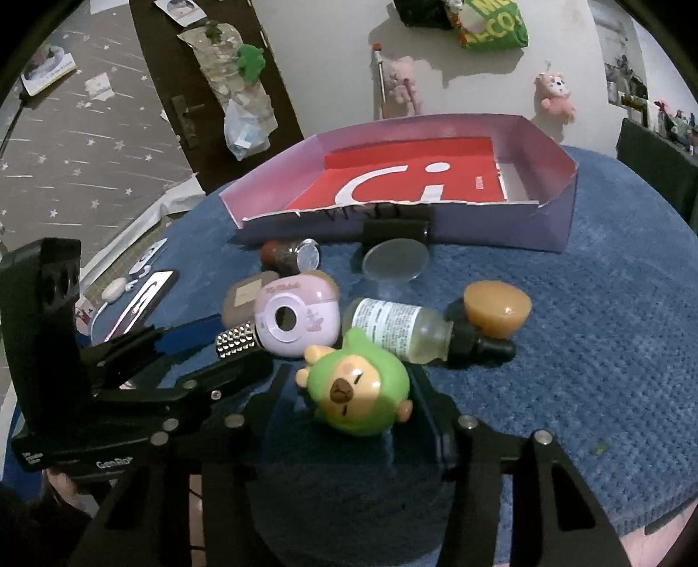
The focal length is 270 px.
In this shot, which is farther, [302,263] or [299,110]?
[299,110]

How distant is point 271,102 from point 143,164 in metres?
0.848

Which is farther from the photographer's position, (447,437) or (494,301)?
(494,301)

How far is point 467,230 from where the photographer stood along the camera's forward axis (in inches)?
6.73

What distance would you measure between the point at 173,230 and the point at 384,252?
549mm

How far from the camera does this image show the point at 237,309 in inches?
6.97

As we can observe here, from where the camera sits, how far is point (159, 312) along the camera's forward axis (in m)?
0.252

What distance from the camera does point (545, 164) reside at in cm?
17.2

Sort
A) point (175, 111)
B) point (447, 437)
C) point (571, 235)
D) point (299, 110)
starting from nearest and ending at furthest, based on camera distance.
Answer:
point (447, 437), point (571, 235), point (175, 111), point (299, 110)

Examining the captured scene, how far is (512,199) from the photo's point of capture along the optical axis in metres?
0.212

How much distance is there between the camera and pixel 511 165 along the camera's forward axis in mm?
269

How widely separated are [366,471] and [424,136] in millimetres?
385

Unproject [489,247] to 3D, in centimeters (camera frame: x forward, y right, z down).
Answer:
(17.4, 10.3, -4.0)

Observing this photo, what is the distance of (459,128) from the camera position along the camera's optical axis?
282 millimetres

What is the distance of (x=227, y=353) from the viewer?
0.150 m

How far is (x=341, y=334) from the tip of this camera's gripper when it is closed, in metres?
0.027

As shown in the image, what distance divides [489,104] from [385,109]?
51.9 cm

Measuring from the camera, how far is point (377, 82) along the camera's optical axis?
1013mm

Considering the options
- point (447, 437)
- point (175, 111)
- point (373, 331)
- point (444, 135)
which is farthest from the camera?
point (175, 111)

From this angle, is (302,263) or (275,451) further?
(302,263)

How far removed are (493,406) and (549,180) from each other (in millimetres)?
198

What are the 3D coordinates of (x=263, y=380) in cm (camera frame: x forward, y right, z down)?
(14.9, -5.1, 4.7)

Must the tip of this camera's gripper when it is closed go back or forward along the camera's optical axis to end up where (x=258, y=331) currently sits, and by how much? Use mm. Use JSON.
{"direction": "forward", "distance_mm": 21}

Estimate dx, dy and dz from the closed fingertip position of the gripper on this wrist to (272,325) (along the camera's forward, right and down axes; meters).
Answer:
(0.017, -0.045, -0.024)

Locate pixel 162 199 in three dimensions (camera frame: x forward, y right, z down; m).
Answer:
(0.720, -0.655, -0.363)

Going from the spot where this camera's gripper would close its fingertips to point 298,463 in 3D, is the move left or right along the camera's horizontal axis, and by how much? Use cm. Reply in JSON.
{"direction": "left", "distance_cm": 2.5}

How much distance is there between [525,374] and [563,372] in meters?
0.022
